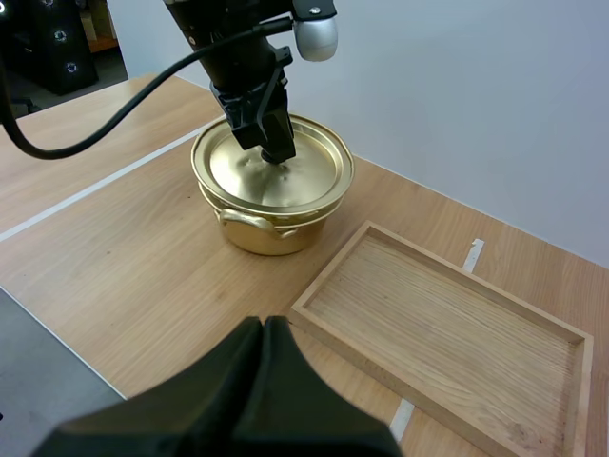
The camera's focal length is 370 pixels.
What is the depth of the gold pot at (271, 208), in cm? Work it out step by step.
Real size ≈ 15.2 cm
Edges: (201, 189), (350, 181)
Apparent size = √((350 - 201)² + (189 - 181)²) = 149 px
Distance = focal length × real size / apparent size = 370 × 15.2 / 149 = 37.7 cm
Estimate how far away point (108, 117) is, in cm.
58.7
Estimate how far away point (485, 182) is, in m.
0.493
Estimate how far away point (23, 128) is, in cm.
54.5
